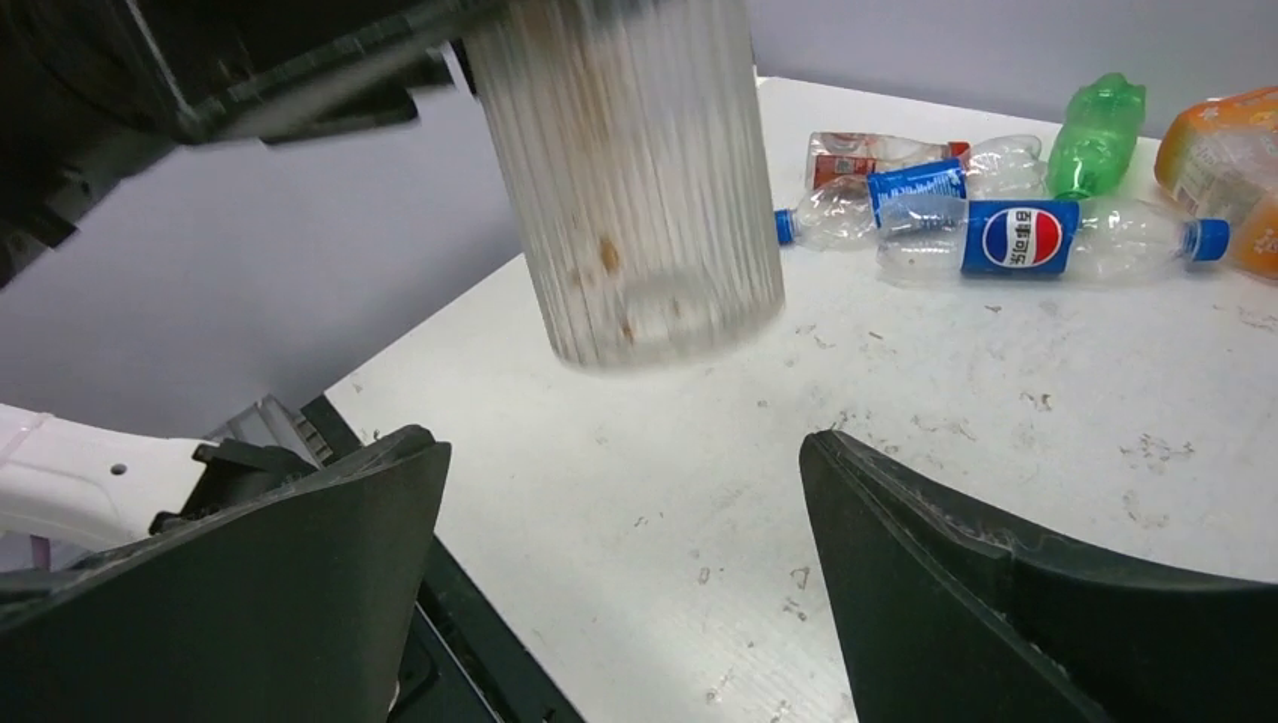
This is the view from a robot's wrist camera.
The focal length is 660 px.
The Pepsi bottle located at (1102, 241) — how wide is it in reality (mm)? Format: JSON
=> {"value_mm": 58}
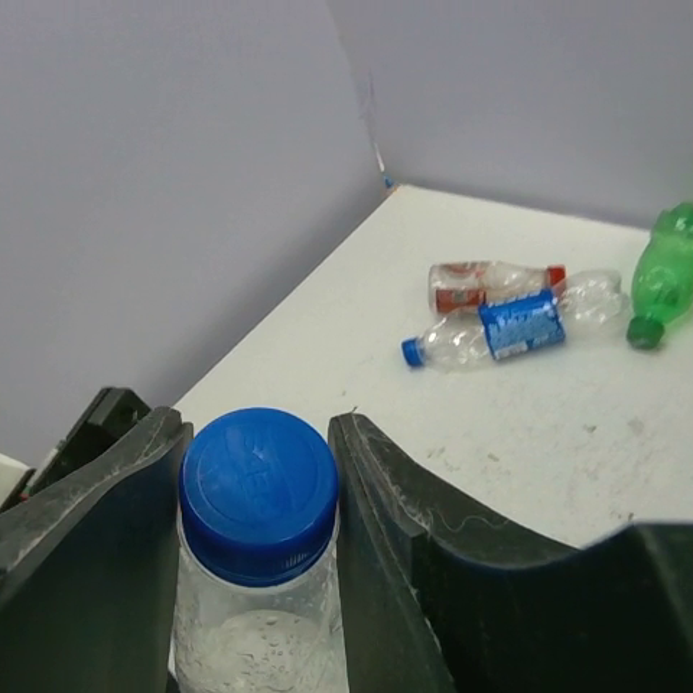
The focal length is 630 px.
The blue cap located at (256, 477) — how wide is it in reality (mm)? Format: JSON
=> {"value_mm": 27}
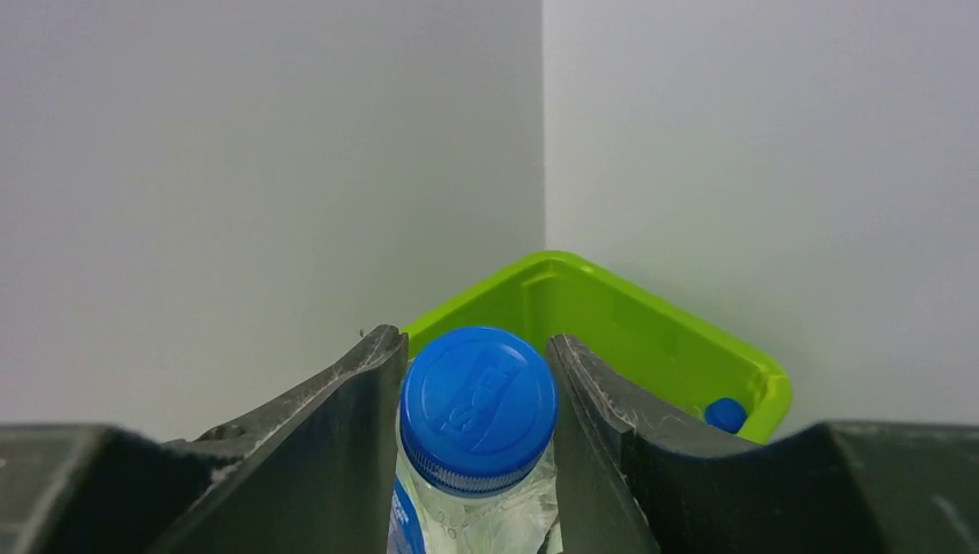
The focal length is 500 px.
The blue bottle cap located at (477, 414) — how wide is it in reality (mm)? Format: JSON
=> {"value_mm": 33}
